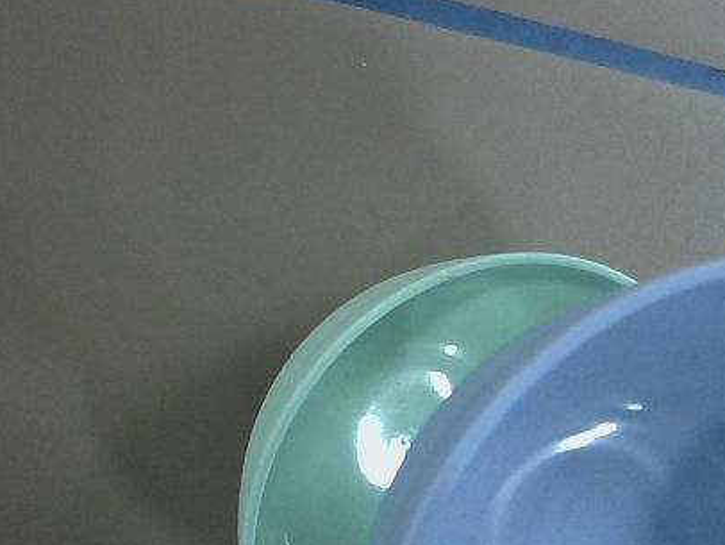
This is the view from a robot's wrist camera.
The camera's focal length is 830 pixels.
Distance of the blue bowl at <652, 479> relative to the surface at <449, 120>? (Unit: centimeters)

Approximately 12.5 centimeters.

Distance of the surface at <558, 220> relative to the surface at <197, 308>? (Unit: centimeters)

Approximately 12.9 centimeters.

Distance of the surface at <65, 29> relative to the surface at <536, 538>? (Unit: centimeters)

Approximately 18.1 centimeters.

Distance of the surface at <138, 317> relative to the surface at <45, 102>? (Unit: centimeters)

Approximately 6.8 centimeters.

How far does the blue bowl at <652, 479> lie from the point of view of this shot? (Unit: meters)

Estimated at 0.205 meters.

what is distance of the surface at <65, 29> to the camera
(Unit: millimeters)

Looks like 224 millimeters.

